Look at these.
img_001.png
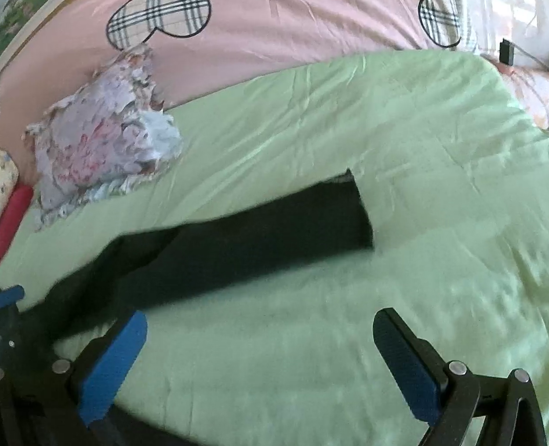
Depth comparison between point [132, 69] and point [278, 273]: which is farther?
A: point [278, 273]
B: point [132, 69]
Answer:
B
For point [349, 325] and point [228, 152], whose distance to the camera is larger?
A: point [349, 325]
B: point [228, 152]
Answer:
B
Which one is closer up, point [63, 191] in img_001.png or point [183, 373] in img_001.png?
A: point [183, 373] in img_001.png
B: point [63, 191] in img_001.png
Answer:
A
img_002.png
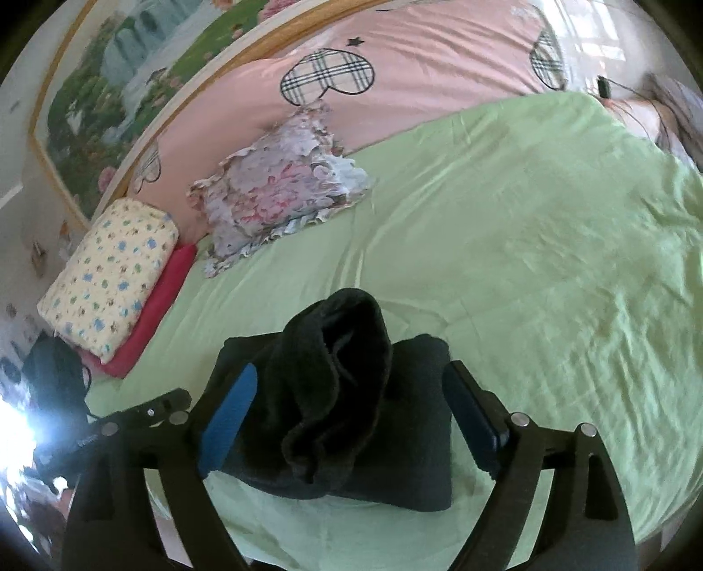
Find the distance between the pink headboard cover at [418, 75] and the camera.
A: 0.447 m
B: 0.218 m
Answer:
A
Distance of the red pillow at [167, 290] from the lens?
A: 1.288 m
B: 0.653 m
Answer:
B
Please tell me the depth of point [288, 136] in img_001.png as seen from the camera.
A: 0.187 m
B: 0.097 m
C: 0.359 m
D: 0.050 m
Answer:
C
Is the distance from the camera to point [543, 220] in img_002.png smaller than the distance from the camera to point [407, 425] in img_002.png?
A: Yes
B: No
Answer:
B
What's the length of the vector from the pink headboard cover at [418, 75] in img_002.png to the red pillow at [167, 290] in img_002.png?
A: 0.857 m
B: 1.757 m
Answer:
A
